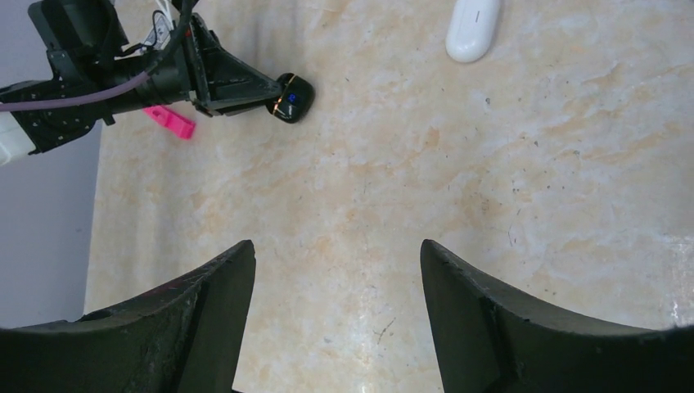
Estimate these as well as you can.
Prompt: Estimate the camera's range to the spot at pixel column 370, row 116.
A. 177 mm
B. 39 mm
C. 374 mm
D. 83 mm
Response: C

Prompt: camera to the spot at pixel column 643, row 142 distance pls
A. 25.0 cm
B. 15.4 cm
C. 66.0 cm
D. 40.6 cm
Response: A

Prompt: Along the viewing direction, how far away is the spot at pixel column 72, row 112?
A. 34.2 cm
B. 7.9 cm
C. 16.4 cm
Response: A

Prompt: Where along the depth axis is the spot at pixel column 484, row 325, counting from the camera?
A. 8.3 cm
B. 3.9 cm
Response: A

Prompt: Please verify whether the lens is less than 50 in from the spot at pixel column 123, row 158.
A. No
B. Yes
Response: B

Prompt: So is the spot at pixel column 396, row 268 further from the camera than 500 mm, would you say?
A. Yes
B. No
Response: B

